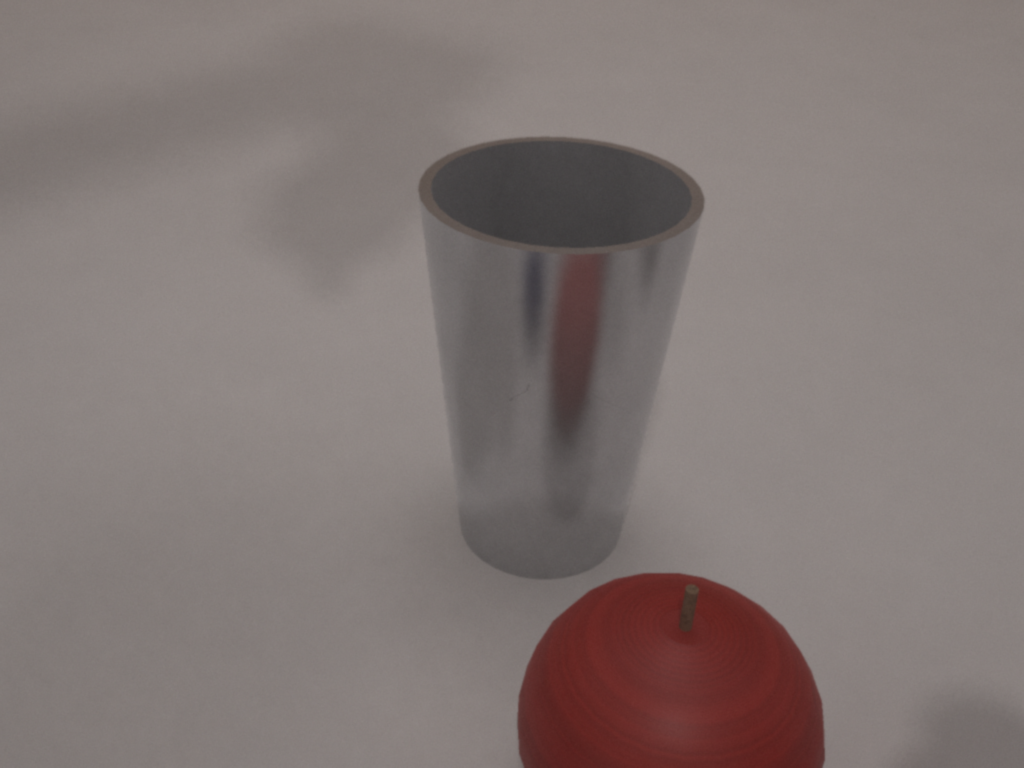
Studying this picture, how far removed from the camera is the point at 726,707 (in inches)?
7.41

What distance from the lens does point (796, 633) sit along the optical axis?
0.28 m

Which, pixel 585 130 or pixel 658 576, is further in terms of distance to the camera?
pixel 585 130

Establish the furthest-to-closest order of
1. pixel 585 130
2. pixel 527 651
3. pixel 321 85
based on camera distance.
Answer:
pixel 321 85 → pixel 585 130 → pixel 527 651

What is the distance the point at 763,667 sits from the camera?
196mm

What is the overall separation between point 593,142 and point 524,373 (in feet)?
0.24

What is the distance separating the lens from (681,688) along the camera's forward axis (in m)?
0.19

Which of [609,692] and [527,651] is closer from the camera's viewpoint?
[609,692]

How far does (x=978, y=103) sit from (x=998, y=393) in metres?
0.34

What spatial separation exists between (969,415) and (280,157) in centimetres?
35.4

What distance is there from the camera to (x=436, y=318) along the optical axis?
10.17 inches

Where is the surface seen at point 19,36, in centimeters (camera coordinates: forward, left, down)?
(69.3, 33.1, -23.4)

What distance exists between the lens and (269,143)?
55.0 centimetres

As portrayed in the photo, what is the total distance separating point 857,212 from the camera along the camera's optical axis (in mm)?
501

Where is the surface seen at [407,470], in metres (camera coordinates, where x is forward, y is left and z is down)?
(0.327, 0.033, 0.027)

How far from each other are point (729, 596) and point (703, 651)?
0.064 feet

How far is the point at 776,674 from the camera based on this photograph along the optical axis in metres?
0.20
